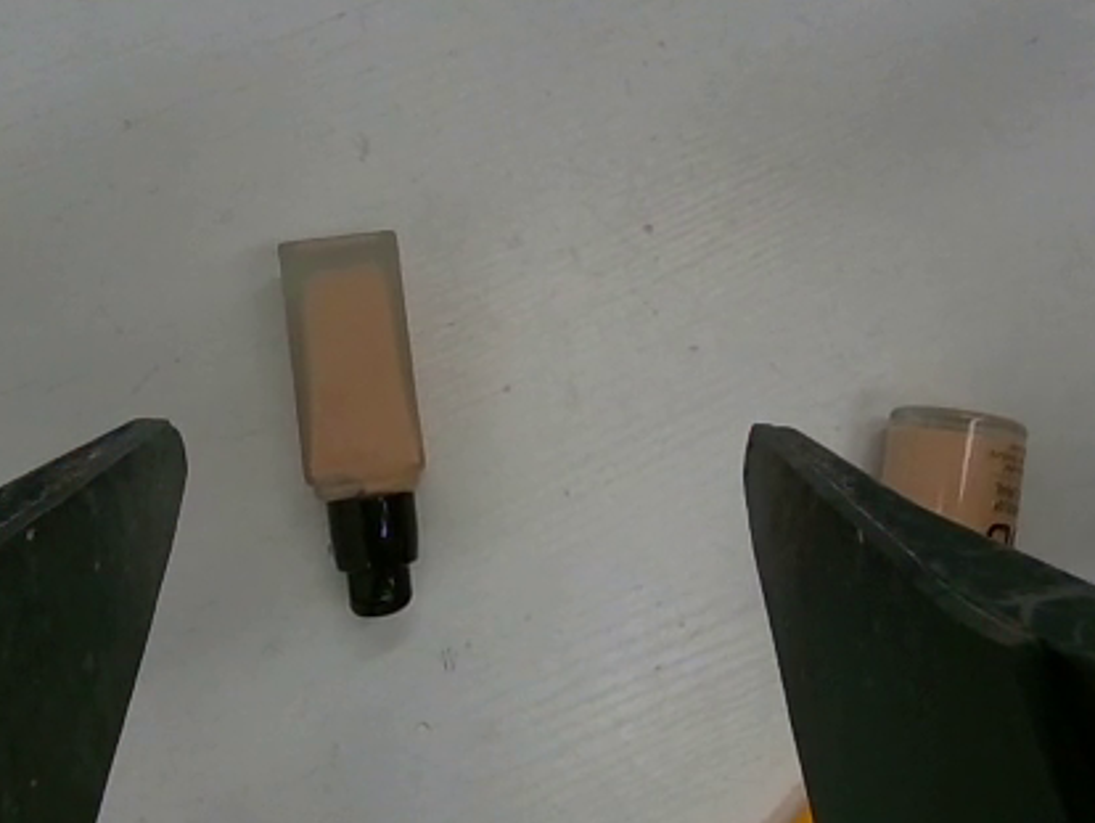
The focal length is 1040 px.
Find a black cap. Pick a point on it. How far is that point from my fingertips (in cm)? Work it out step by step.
Where the fingertips would meet: at (458, 446), depth ≈ 14.9 cm
Black cap: at (371, 530), depth ≈ 27.3 cm
Forward = object depth - fingertip depth = 27.3 - 14.9 = 12.4 cm
Right of the fingertips ≈ -2.7 cm
Down from the fingertips ≈ 3.6 cm
Straight-line distance = √(forward² + right² + down²) = √(12.4² + (-2.7)² + 3.6²) = 13.2 cm
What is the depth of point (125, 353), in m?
0.298
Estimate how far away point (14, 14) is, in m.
0.309
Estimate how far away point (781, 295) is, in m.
0.315
